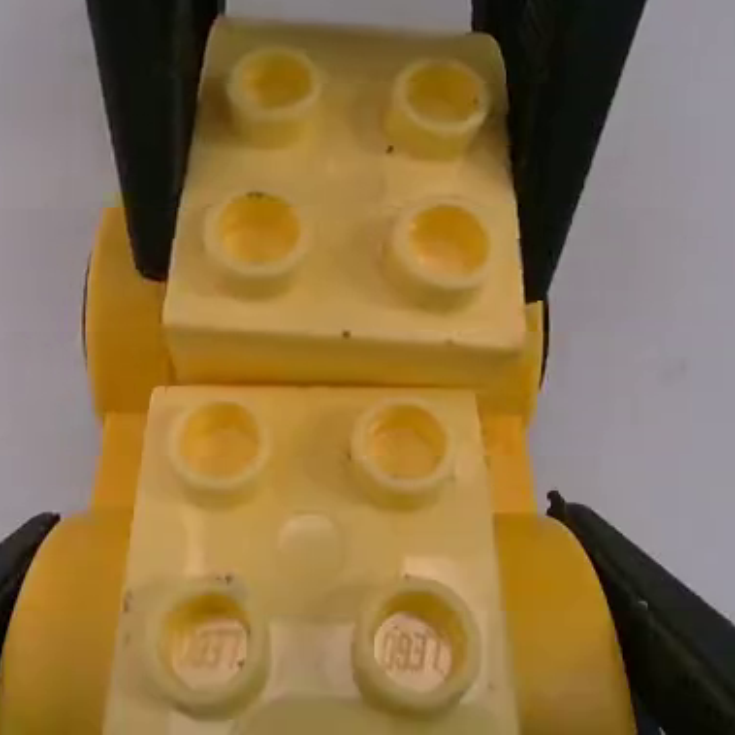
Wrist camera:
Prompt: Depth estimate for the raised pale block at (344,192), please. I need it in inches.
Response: 2.8

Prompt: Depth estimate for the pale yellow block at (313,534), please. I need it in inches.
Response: 2.4

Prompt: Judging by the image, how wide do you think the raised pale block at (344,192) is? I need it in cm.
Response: 3.2

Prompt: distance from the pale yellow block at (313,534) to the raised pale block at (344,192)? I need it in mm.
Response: 31

